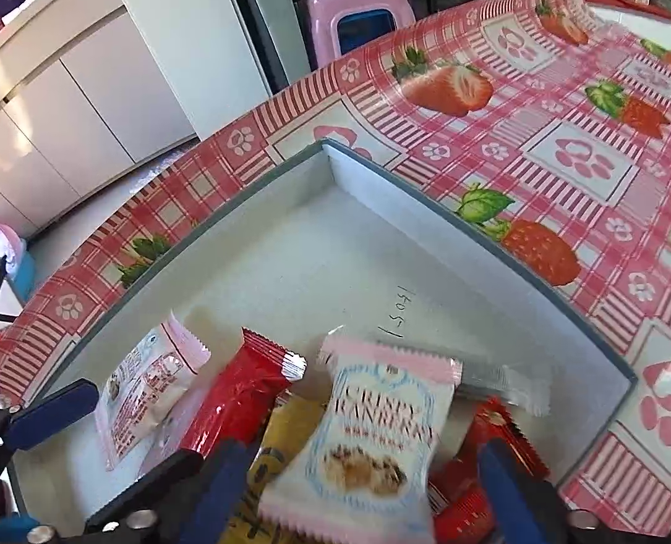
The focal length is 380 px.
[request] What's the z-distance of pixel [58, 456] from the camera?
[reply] 18.3 centimeters
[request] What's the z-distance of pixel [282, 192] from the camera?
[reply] 22.6 centimeters
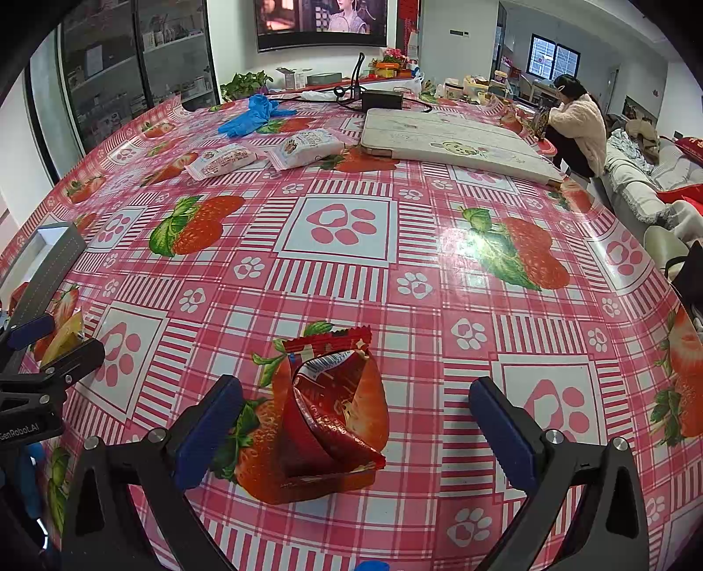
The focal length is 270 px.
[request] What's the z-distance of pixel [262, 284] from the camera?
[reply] 14.9 centimeters
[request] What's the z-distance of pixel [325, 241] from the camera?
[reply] 16.9 centimeters
